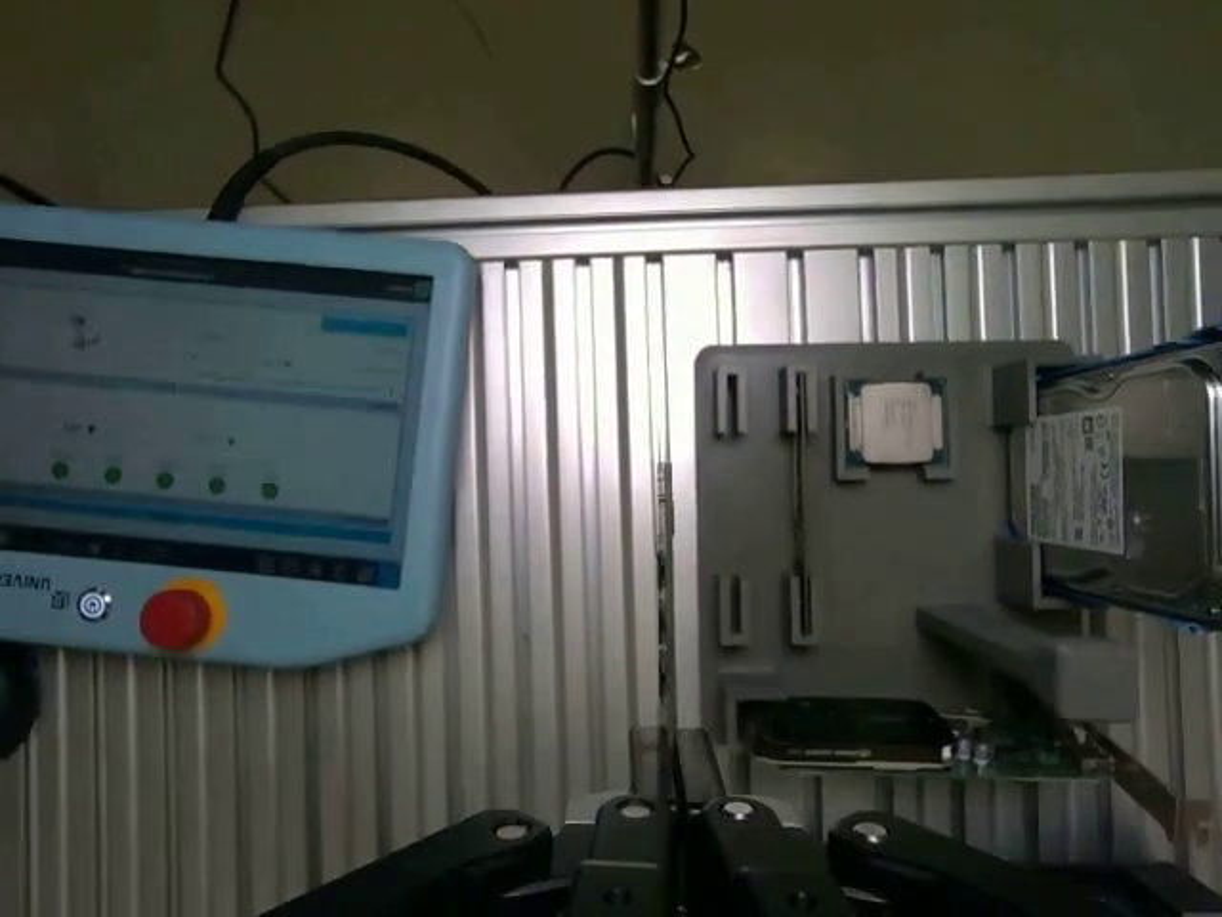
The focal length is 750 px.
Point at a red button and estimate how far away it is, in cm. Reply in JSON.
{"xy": [176, 619], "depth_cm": 36.0}
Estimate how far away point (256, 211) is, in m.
0.425
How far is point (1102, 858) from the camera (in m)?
0.407
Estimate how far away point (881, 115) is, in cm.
127.4
